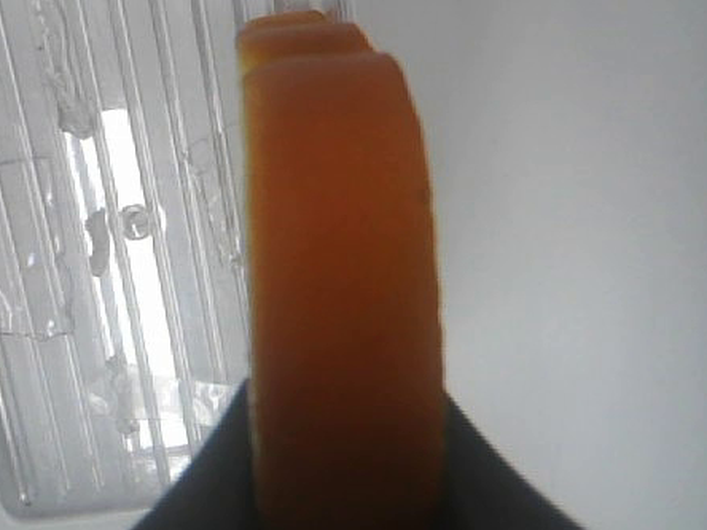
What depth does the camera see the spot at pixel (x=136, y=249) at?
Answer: Looks like 23.4 cm.
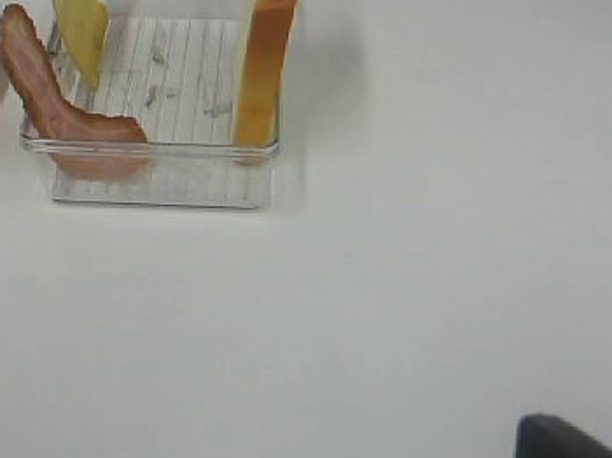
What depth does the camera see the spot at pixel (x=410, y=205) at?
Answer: Looks like 48.4 cm.
